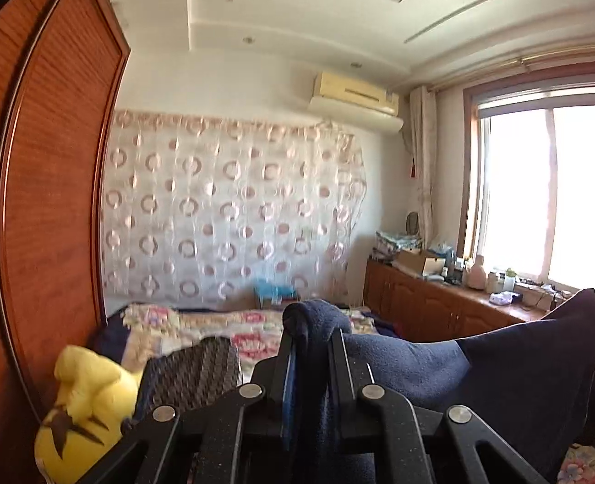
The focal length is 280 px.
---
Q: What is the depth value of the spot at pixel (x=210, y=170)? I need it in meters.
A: 2.05 meters
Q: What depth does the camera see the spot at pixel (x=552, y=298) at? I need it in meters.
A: 1.13 meters
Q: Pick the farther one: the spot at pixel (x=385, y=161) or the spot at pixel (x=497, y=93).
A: the spot at pixel (x=385, y=161)
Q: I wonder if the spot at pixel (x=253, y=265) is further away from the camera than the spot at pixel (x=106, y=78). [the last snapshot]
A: yes
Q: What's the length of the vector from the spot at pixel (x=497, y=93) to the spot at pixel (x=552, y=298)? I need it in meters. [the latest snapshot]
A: 1.56 meters
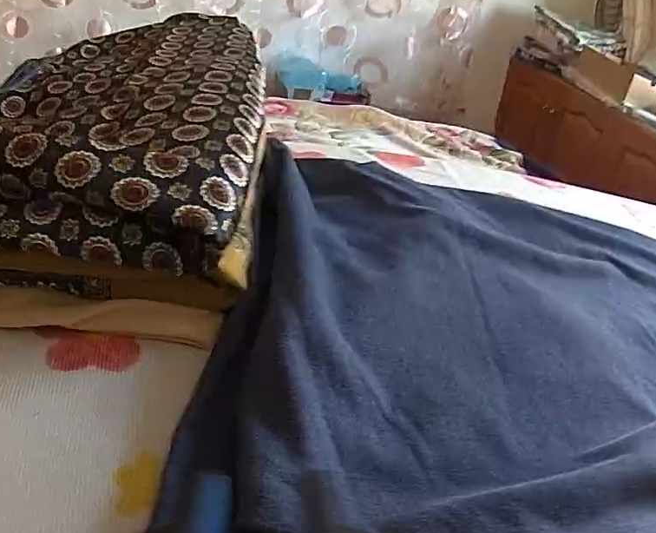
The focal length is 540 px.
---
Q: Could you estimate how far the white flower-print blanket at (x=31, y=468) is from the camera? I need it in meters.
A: 0.14 meters
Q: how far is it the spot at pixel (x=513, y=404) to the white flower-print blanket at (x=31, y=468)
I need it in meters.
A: 0.18 meters
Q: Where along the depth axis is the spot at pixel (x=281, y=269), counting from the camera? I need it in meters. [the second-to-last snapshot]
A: 2.31 meters
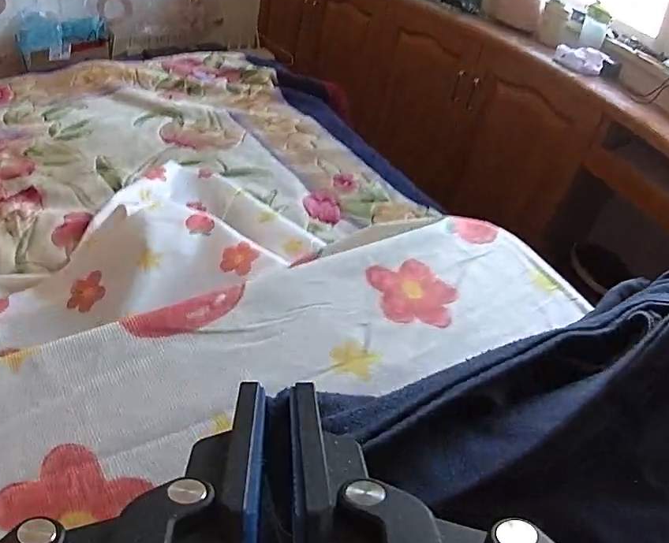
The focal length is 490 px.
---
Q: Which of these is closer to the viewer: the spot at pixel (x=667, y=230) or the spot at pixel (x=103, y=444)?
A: the spot at pixel (x=103, y=444)
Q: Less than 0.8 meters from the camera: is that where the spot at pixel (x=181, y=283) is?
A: yes
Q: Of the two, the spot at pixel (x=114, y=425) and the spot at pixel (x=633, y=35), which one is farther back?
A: the spot at pixel (x=633, y=35)
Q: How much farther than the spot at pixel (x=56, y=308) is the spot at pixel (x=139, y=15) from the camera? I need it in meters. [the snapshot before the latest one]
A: 1.57 meters
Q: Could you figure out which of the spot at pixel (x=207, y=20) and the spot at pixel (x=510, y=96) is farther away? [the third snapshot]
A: the spot at pixel (x=207, y=20)
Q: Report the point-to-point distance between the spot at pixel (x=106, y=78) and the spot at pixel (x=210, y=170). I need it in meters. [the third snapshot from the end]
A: 1.21 meters
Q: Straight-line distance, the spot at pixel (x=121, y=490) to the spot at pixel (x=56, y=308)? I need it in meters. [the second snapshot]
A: 0.09 meters
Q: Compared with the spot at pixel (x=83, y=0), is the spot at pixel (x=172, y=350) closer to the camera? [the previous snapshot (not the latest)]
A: yes
